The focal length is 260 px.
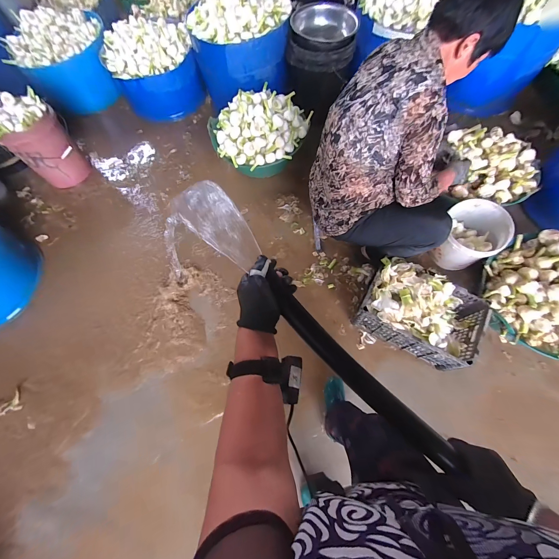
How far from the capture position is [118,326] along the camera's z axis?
48.84 inches

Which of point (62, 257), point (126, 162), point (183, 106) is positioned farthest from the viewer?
point (183, 106)

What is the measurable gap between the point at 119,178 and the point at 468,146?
2.008 meters

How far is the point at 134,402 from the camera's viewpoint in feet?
3.701

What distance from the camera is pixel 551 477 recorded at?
102.0 cm

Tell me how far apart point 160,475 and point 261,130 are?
166.5cm

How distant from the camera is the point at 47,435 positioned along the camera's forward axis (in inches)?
41.67

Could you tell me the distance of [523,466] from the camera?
1.059 metres

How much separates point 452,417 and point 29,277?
2.063 m

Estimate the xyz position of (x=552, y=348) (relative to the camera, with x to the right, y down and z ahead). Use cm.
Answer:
(108.8, 27.4, 104.6)

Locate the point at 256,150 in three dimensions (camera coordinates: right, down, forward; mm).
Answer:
(-125, -703, 1427)

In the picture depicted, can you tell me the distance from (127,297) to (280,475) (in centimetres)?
127.8

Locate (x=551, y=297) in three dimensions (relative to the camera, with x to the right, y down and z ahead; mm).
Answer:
(1066, 69, 1026)

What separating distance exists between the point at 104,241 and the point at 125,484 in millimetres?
1148

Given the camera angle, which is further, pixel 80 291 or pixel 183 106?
pixel 183 106

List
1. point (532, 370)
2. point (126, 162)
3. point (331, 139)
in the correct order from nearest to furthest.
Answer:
point (331, 139) < point (532, 370) < point (126, 162)

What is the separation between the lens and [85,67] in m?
1.581

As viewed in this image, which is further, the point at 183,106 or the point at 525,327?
the point at 183,106

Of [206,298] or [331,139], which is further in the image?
[206,298]

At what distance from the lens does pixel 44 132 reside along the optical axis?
1.297 metres

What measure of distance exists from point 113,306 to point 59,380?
36.7 cm

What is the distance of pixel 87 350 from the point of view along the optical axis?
118.1 centimetres

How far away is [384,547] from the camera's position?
0.656ft
